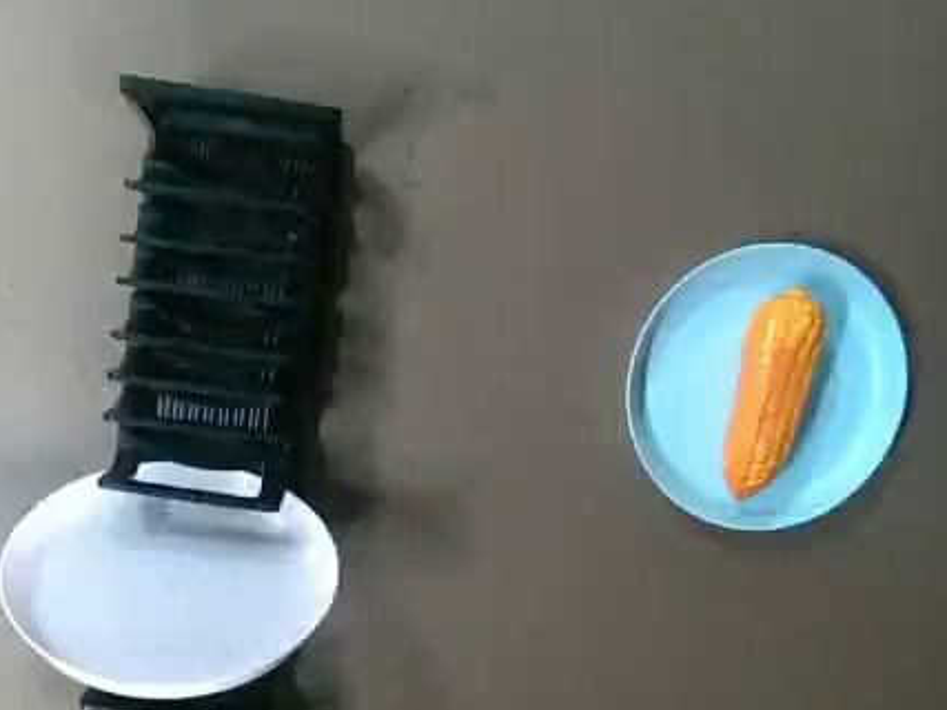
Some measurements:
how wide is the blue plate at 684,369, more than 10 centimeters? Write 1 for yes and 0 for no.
1
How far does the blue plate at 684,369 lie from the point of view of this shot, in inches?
Its depth is about 22 inches.
